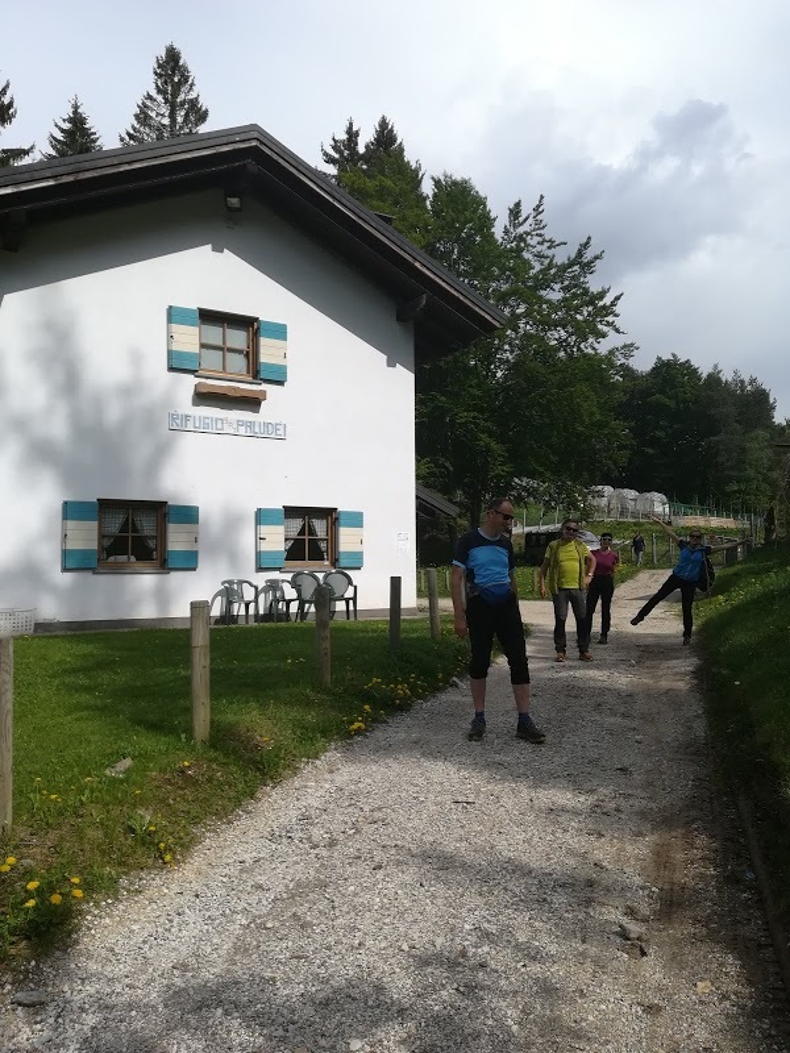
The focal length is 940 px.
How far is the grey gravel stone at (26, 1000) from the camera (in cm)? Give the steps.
Edge pixels: (10, 999), (47, 999)
Physical size ≈ 13.6 cm
Size in pixels = 47 - 10 = 37 px
Distance from the camera = focal length · physical size / size in pixels = 940 · 13.6 / 37 = 345.5 cm
